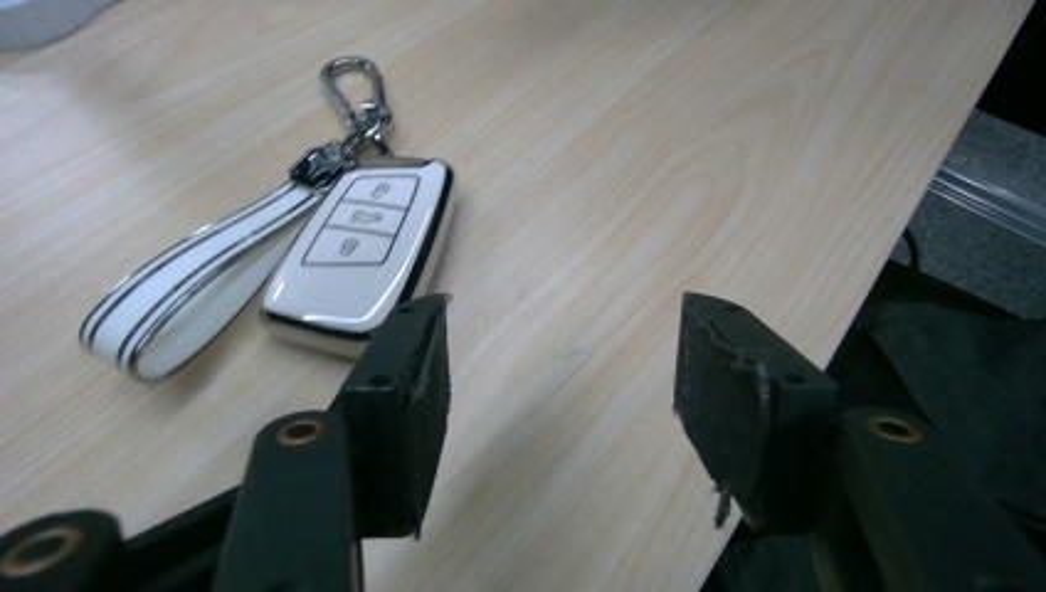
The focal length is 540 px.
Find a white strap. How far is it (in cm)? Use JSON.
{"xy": [164, 312], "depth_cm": 13.2}
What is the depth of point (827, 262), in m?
0.178
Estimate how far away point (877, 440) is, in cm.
6.2
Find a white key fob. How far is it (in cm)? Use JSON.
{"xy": [358, 265], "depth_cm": 14.6}
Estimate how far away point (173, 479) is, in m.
0.131
